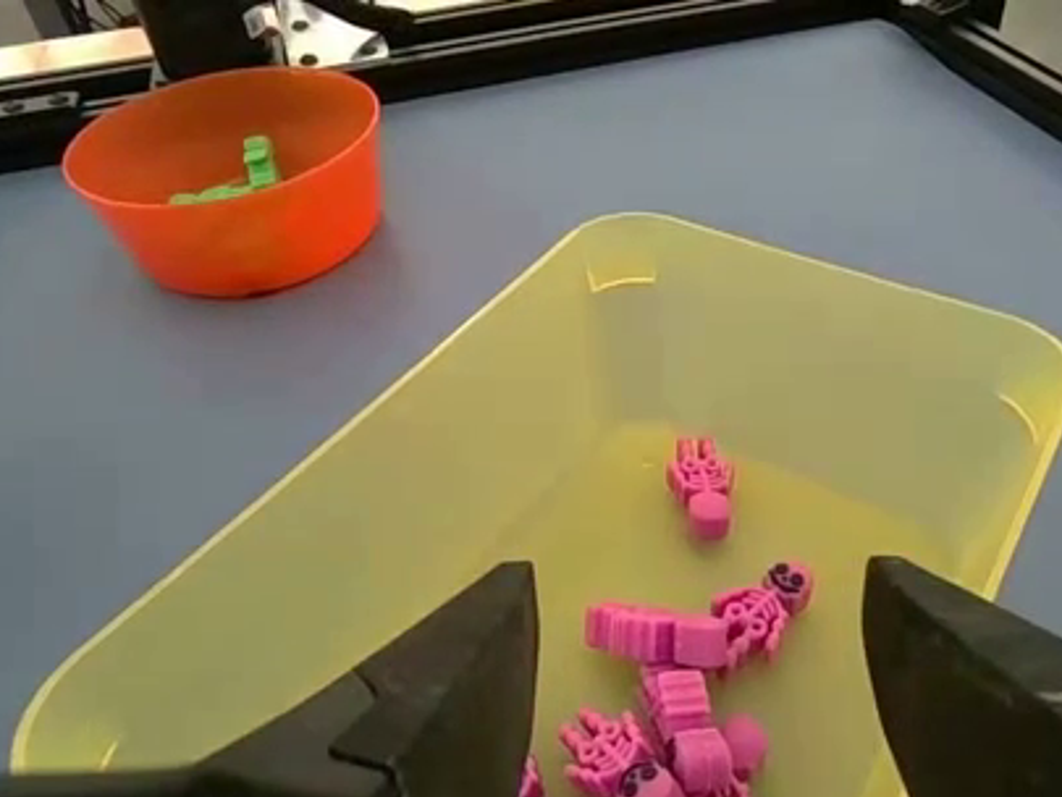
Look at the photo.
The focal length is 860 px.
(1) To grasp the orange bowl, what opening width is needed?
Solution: Measured across, the orange bowl comes to 11.3 cm.
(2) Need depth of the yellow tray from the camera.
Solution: The yellow tray has a depth from the camera of 22.1 cm.
